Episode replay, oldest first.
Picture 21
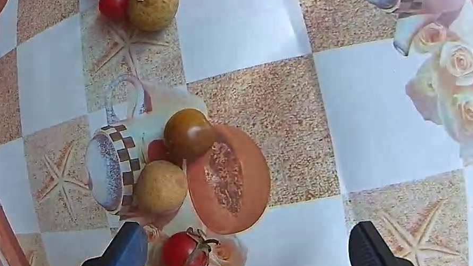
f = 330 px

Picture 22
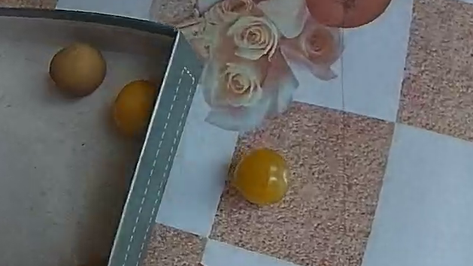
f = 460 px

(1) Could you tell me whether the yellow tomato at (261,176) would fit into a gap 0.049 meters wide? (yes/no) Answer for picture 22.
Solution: yes
